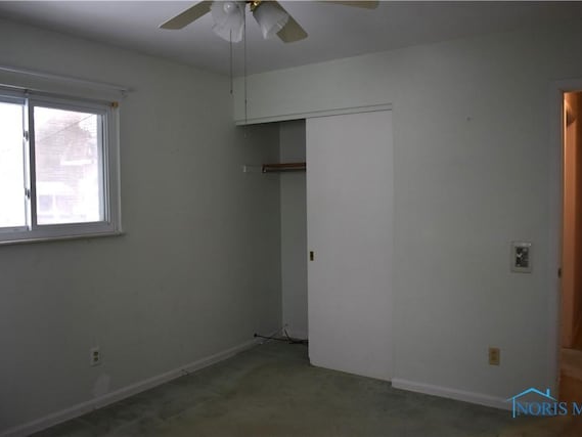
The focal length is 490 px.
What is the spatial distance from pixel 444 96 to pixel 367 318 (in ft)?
5.63

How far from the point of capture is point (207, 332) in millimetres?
4086

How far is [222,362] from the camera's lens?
163 inches

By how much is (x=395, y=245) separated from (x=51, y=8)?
8.47 ft

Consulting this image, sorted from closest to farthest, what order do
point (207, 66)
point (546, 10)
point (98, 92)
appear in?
point (546, 10) < point (98, 92) < point (207, 66)

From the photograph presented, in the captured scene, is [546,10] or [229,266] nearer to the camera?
[546,10]

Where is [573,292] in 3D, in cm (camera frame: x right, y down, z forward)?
(274, 72, 475)

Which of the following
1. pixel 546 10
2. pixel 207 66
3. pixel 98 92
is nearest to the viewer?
pixel 546 10

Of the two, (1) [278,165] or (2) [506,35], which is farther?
(1) [278,165]

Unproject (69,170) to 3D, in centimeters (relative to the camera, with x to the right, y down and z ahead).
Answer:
(-141, -31, 313)

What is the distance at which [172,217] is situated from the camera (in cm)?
378

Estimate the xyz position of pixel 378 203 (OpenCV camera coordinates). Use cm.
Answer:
(66, -11, 367)

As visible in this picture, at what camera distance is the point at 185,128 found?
3.87 metres

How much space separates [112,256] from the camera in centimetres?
336

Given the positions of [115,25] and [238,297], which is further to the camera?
[238,297]

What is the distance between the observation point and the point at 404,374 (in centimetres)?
353

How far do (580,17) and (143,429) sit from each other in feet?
11.6

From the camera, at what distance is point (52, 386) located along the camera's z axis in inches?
119

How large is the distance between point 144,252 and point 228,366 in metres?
1.20

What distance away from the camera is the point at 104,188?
334cm

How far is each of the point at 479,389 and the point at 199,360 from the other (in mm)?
2129

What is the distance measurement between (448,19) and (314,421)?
2538mm

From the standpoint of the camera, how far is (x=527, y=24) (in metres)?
2.96
